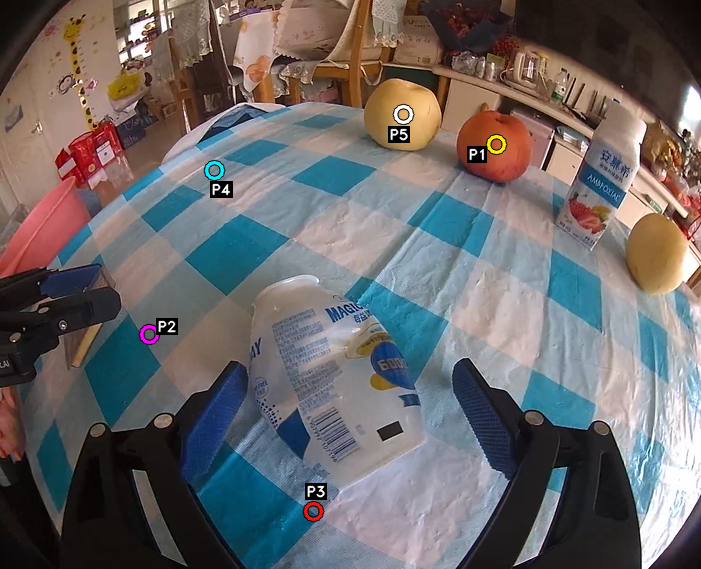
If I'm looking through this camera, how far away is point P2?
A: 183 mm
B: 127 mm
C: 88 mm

B

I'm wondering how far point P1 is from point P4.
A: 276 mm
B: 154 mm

A

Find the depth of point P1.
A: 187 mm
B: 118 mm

A

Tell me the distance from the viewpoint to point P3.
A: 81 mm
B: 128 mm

A

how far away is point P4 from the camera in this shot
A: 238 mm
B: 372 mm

A

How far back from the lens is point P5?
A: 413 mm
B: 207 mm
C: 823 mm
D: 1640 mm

B

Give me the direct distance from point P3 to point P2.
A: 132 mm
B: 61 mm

A

